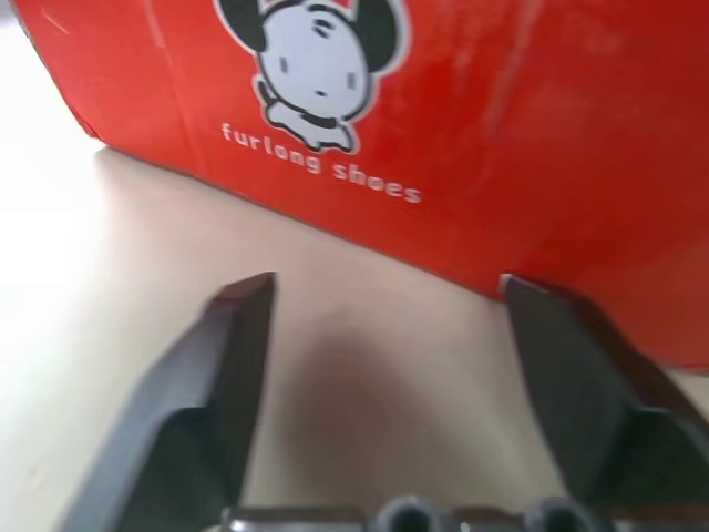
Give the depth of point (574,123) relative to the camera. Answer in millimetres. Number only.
70
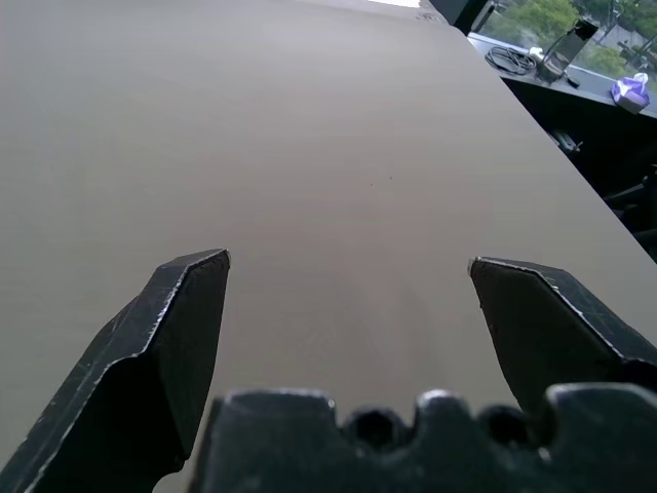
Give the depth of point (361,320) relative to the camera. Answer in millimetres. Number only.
146
